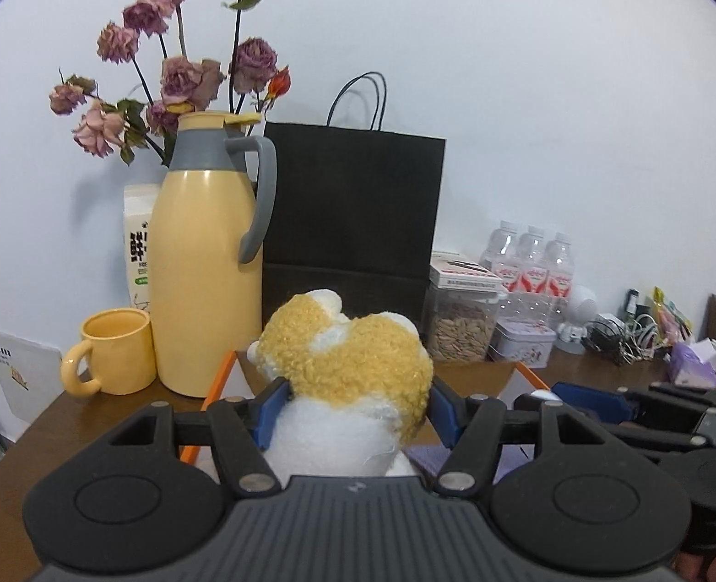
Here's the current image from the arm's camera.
Input: does pixel (228, 323) sit further than 200 millimetres away from the lens
Output: Yes.
Input: does pixel (285, 399) sit further than 64 millimetres away from the lens
Output: Yes.
Input: does pixel (329, 316) sit further than 100 millimetres away from the lens
Output: Yes.
Input: does pixel (111, 89) sit further than 300 millimetres away from the lens
Output: Yes.
Input: does pixel (362, 229) sit further than 900 millimetres away from the lens
Output: No.
Input: does pixel (428, 263) sit further than 800 millimetres away from the lens
Output: No.
Input: Under 170 millimetres from the camera, pixel (352, 356)?
Output: Yes.
Input: Work out how far pixel (362, 229) is from pixel (329, 316).
Output: Approximately 325 millimetres.
